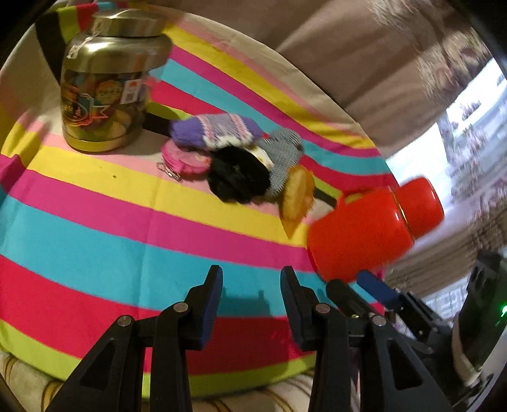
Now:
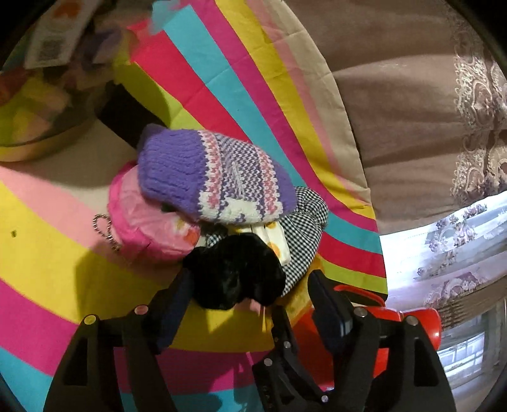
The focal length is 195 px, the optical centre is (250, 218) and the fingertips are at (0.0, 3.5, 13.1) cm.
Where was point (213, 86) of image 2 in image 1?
[198, 95]
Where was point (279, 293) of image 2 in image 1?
[268, 182]
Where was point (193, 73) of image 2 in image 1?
[184, 92]
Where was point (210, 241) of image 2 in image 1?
[217, 161]
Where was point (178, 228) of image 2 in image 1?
[199, 158]
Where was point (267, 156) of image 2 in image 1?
[236, 115]
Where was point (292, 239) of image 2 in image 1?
[274, 156]
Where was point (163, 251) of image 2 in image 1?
[194, 168]
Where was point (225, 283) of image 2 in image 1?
[230, 178]
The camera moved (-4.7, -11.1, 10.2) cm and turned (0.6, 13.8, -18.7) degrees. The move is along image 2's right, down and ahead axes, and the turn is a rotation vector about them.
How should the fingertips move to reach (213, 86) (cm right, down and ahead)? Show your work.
In image 1: (198, 95)
Lens distortion: too large to triangulate
Depth ~ 22.5 cm
Right of the camera ~ -5.2 cm
Down from the camera ~ -18.4 cm
From the fingertips = (right, down, depth) - fingertips = (-5.2, -18.4, 22.5) - (0.0, 3.5, 13.1) = (-5.2, -21.9, 9.4) cm
Between the fingers? no
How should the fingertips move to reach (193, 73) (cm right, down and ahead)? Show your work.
In image 1: (184, 92)
Lens distortion: too large to triangulate
Depth ~ 19.5 cm
Right of the camera ~ -7.4 cm
Down from the camera ~ -18.9 cm
From the fingertips = (right, down, depth) - fingertips = (-7.4, -18.9, 19.5) - (0.0, 3.5, 13.1) = (-7.4, -22.4, 6.4) cm
Between the fingers? no
